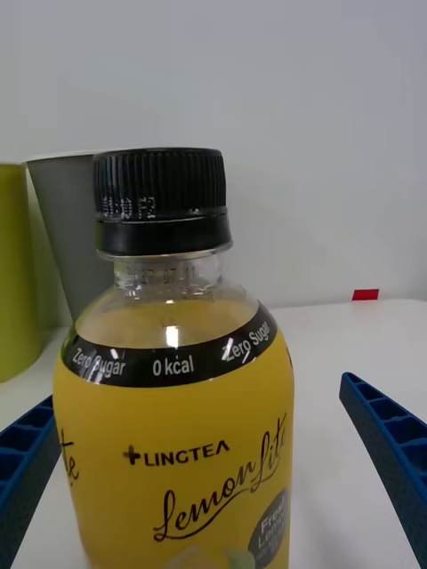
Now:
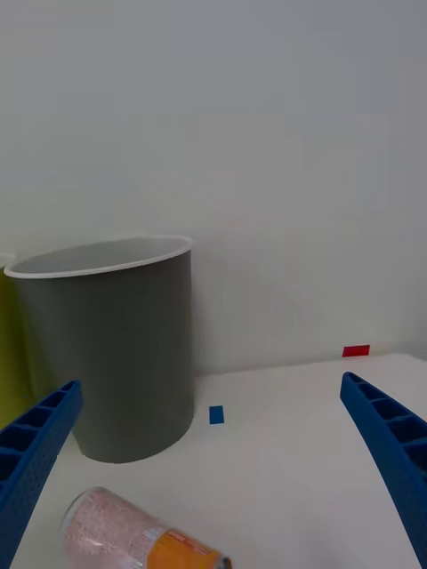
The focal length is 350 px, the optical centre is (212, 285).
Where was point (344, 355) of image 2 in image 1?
[355, 298]
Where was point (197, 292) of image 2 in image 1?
hidden
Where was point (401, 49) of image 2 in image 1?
out of view
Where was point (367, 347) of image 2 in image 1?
[376, 291]
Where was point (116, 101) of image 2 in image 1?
[140, 6]
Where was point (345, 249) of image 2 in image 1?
[361, 186]
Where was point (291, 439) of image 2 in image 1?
[313, 360]
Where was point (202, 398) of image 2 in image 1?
hidden
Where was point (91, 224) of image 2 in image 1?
[106, 142]
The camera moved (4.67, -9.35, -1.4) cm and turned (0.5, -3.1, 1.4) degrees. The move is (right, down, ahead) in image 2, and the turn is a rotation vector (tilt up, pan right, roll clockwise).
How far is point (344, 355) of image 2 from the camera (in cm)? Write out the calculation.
In image 1: (355, 298)
Lens distortion: small
Without the rotation = (355, 298) rotated by (-0.5, 3.1, -1.4) degrees = (378, 298)
Shift in y = 298 - 355 = -57 px
Pixels from centre = 298 - 285 = 13 px
Depth = (focal length × move down - pixels from centre × move ahead) / shift = (350 × (-9.35) - 13 × (-1.4)) / (-57) = (-3272.5 - (-18.2)) / (-57) = -3254.3 / (-57) = 57.1 cm
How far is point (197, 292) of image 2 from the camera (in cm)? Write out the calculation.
In image 1: hidden, so can't triangulate
Depth ≈ 51.1 cm
